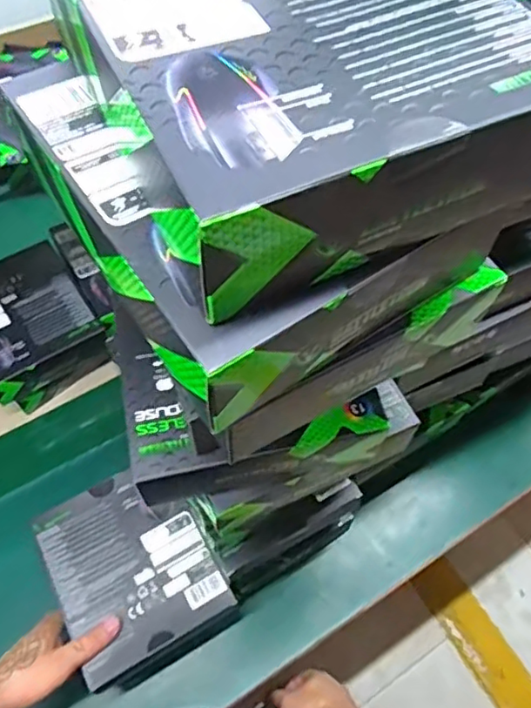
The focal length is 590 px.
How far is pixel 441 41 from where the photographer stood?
210 millimetres

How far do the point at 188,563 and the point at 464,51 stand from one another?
0.551 m

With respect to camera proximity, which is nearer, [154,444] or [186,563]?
[154,444]

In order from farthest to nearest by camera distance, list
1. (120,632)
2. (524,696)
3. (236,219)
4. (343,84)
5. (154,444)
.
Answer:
(524,696) → (120,632) → (154,444) → (343,84) → (236,219)

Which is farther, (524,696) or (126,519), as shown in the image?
(524,696)

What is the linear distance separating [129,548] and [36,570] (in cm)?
17.2

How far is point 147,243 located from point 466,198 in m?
0.121

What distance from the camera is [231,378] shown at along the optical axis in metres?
0.213

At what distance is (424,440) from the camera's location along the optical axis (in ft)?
2.174

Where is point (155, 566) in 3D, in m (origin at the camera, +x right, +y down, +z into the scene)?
(-0.114, 0.220, 0.626)

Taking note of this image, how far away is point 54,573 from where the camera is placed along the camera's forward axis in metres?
0.617

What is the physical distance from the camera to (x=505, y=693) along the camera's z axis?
1275mm

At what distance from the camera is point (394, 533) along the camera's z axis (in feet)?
2.467

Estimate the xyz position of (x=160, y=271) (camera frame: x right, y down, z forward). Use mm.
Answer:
(-39, -31, 220)

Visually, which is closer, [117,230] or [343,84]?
[343,84]

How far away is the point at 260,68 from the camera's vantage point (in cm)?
19.9

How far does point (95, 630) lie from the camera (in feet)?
1.911

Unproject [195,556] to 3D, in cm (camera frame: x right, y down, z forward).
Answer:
(-7.3, 21.0, 62.9)

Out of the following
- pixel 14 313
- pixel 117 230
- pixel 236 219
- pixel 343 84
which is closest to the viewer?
pixel 236 219

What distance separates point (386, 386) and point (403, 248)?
0.718 feet

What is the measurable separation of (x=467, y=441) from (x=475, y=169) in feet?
2.171

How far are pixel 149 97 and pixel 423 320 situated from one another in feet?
0.520

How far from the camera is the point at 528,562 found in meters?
1.423
